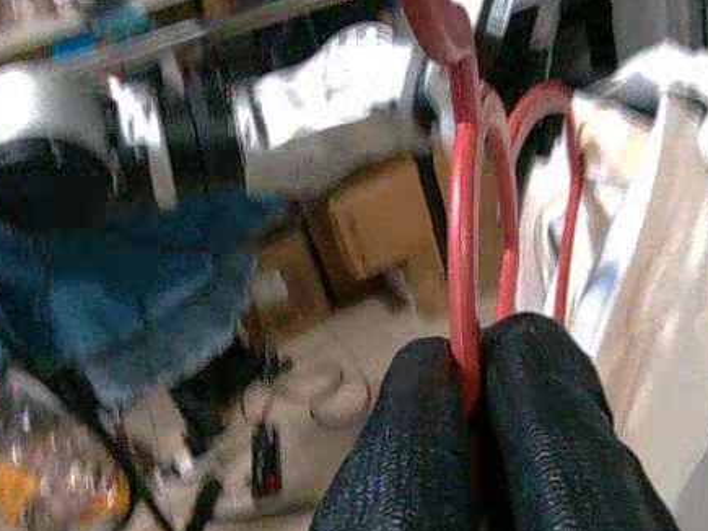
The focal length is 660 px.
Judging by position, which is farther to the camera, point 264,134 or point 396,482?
point 264,134

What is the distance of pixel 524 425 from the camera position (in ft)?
0.22

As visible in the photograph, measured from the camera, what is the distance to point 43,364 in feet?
2.99

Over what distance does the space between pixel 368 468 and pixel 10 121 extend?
32.4 centimetres

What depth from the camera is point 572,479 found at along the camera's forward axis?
0.193 feet

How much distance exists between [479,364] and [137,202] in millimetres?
321

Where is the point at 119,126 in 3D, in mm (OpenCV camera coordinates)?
(-121, -72, 359)

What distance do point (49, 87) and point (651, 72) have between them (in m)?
0.45

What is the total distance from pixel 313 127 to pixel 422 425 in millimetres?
319

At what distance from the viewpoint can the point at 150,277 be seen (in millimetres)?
946

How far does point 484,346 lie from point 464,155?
0.086ft

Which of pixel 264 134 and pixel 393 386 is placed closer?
pixel 393 386

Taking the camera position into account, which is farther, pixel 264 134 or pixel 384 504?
pixel 264 134

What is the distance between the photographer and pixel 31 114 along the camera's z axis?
13.04 inches

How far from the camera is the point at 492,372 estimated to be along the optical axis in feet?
0.27

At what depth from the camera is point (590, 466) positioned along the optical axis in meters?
0.06

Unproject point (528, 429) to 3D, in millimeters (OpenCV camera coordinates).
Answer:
(19, 17, 67)

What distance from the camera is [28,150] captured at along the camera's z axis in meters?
0.33

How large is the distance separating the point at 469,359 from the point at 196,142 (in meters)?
0.31

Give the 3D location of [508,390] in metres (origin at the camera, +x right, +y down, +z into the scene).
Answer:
(0.018, 0.015, 0.076)

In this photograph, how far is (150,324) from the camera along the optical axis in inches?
37.50
